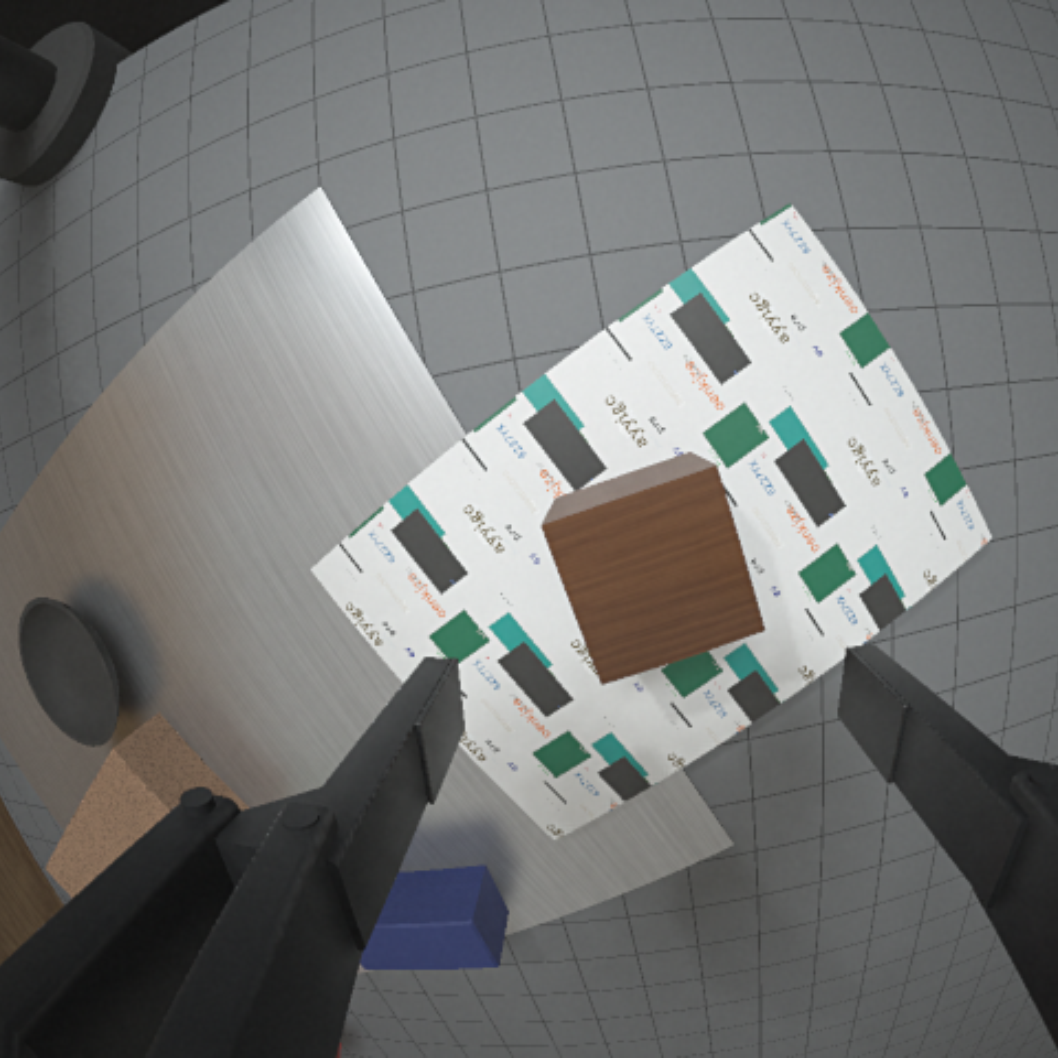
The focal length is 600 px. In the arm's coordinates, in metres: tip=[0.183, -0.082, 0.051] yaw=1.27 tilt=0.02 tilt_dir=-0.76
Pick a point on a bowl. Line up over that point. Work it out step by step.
Bowl: at (69, 671)
Spot straight below the gripper: (643, 618)
Gap right in the picture ≈ -0.286 m
Gap up in the picture ≈ -0.057 m
Picture right, in the arm's axes = (cos(yaw), sin(yaw)) = (cos(1.27), sin(1.27)) = (0.296, 0.955)
Picture up, in the arm's axes = (-sin(yaw), cos(yaw)) = (-0.955, 0.296)
Move = gap right × picture right + gap up × picture up = -0.286 × (0.296, 0.955) + (-0.057) × (-0.955, 0.296) = (-0.030, -0.290) m
Target = tip + move = (0.183, -0.082) + (-0.030, -0.290) = (0.153, -0.372) m
Length of the move = √((-0.030)² + (-0.290)²) = 0.292 m
Lined up before moving (within 0.02 m)? 0.292 ≥ 0.02, so no
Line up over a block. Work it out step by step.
Block: at (653, 567)
Spot straight below the gripper: (643, 618)
Gap right in the picture ≈ 0.003 m
Gap up in the picture ≈ 0.014 m
Picture right, in the arm's axes = (cos(yaw), sin(yaw)) = (cos(1.27), sin(1.27)) = (0.296, 0.955)
Picture up, in the arm's axes = (-sin(yaw), cos(yaw)) = (-0.955, 0.296)
Move = gap right × picture right + gap up × picture up = 0.003 × (0.296, 0.955) + 0.014 × (-0.955, 0.296) = (-0.012, 0.007) m
Target = tip + move = (0.183, -0.082) + (-0.012, 0.007) = (0.171, -0.075) m
Length of the move = √((-0.012)² + 0.007²) = 0.014 m
Lined up before moving (within 0.02 m)? 0.014 < 0.02, so yes
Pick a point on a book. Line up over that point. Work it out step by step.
Book: at (629, 402)
Spot straight below the gripper: (643, 618)
Gap right in the picture ≈ -0.001 m
Gap up in the picture ≈ 0.056 m
Picture right, in the arm's axes = (cos(yaw), sin(yaw)) = (cos(1.27), sin(1.27)) = (0.296, 0.955)
Picture up, in the arm's axes = (-sin(yaw), cos(yaw)) = (-0.955, 0.296)
Move = gap right × picture right + gap up × picture up = -0.001 × (0.296, 0.955) + 0.056 × (-0.955, 0.296) = (-0.054, 0.016) m
Target = tip + move = (0.183, -0.082) + (-0.054, 0.016) = (0.129, -0.066) m
Length of the move = √((-0.054)² + 0.016²) = 0.056 m
Lined up before moving (within 0.02 m)? 0.056 ≥ 0.02, so no
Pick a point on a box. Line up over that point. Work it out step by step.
Box: at (128, 801)
Spot straight below the gripper: (643, 618)
Gap right in the picture ≈ -0.225 m
Gap up in the picture ≈ -0.102 m
Picture right, in the arm's axes = (cos(yaw), sin(yaw)) = (cos(1.27), sin(1.27)) = (0.296, 0.955)
Picture up, in the arm's axes = (-sin(yaw), cos(yaw)) = (-0.955, 0.296)
Move = gap right × picture right + gap up × picture up = -0.225 × (0.296, 0.955) + (-0.102) × (-0.955, 0.296) = (0.031, -0.245) m
Target = tip + move = (0.183, -0.082) + (0.031, -0.245) = (0.214, -0.327) m
Length of the move = √(0.031² + (-0.245)²) = 0.247 m
Lined up before moving (within 0.02 m)? 0.247 ≥ 0.02, so no
